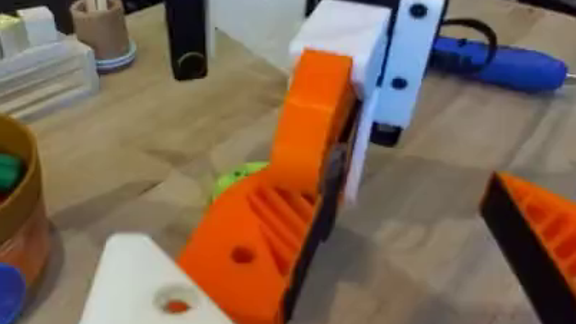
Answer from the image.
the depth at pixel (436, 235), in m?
0.429 m

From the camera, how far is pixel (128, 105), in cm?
54.3 cm

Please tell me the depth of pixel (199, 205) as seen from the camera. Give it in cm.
42.8 cm

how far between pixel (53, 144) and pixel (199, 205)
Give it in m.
0.164 m

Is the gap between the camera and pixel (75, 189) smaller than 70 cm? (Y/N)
Y

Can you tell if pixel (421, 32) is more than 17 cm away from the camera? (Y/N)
Y

